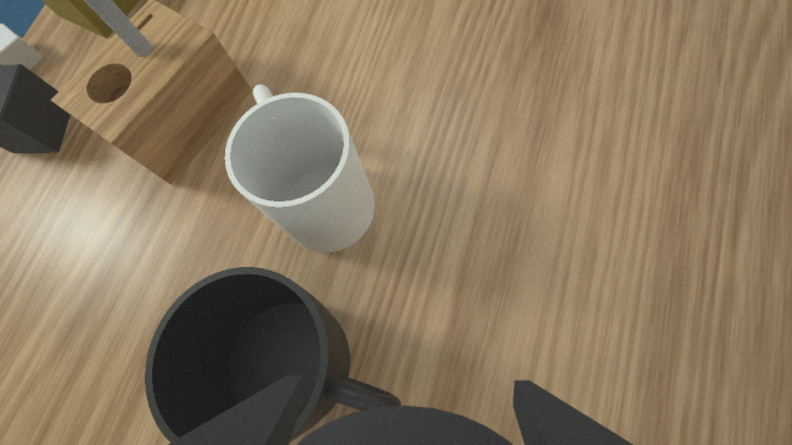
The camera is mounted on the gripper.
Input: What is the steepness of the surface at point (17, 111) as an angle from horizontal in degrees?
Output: 90 degrees
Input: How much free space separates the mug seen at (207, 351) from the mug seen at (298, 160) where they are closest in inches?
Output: 1.2 in
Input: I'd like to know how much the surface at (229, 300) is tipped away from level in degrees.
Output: 87 degrees
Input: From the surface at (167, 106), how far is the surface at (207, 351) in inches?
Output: 6.6 in
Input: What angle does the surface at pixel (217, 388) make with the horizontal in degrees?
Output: 85 degrees
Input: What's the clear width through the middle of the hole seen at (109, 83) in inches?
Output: 1.3 in
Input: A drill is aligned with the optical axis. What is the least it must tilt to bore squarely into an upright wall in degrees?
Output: 70 degrees
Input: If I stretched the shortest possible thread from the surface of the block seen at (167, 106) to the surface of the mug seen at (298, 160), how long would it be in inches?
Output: 2.1 in
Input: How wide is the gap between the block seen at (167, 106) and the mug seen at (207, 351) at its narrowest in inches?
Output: 4.8 in
